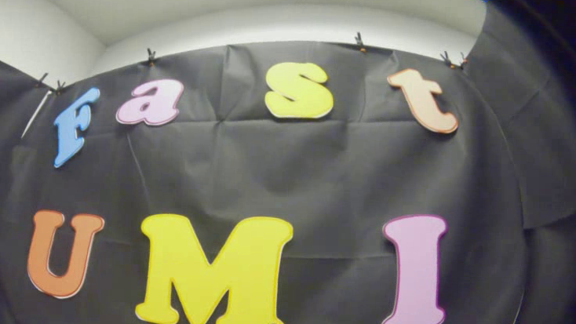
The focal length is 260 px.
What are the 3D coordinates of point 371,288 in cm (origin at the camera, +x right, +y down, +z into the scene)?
(18.8, 26.7, 43.0)

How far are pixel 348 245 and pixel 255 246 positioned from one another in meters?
0.20

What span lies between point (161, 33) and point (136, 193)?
1508 millimetres

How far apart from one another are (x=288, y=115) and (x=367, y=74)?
0.34 m

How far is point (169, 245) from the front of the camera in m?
0.46

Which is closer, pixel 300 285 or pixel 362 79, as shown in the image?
pixel 300 285

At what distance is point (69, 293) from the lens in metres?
0.37

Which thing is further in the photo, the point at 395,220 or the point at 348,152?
the point at 348,152

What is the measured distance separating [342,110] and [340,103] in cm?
2.9

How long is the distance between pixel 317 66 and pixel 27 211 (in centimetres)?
109.1

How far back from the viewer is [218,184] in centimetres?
54.1

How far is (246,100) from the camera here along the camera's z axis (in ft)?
2.24

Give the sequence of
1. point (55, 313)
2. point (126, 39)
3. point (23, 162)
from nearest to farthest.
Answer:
1. point (55, 313)
2. point (23, 162)
3. point (126, 39)

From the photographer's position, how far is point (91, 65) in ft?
4.12

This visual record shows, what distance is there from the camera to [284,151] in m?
0.60

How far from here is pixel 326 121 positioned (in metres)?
0.64

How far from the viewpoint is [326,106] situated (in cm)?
66.9

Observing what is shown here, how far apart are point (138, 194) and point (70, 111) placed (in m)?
0.59

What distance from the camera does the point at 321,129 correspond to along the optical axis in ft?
2.06

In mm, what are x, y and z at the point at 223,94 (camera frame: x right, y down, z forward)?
(-173, -230, 697)

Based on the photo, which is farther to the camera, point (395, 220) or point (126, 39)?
point (126, 39)

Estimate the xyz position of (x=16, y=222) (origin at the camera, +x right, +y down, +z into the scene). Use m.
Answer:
(-0.864, 0.158, 0.427)

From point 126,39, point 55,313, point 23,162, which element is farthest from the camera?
point 126,39
